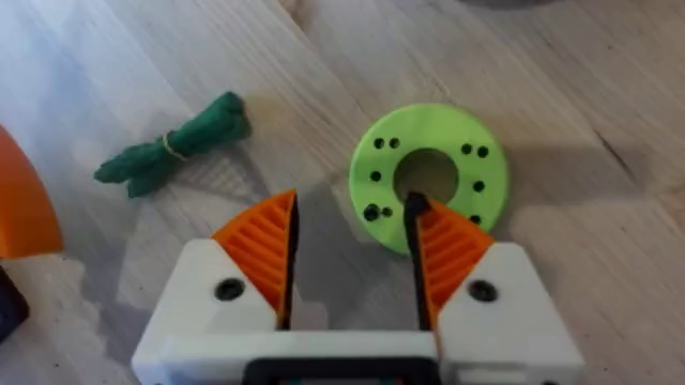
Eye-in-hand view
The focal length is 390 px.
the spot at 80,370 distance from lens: 288 millimeters.
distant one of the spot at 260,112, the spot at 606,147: The spot at 260,112.
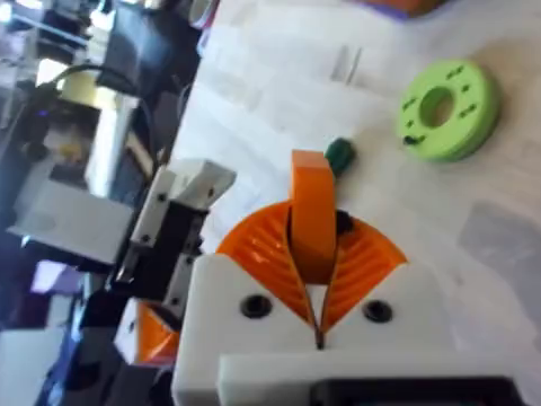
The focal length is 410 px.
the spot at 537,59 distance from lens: 279 millimeters.
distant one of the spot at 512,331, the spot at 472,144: The spot at 472,144.
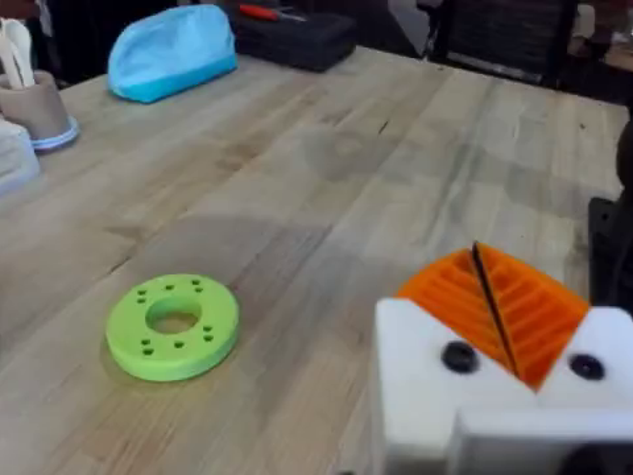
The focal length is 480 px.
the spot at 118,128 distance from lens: 607 millimeters.
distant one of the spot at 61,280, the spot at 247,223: The spot at 247,223.
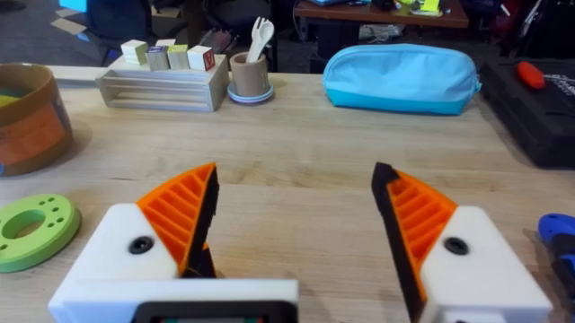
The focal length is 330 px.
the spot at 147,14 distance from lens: 902 millimeters.
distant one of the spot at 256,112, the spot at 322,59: The spot at 322,59.
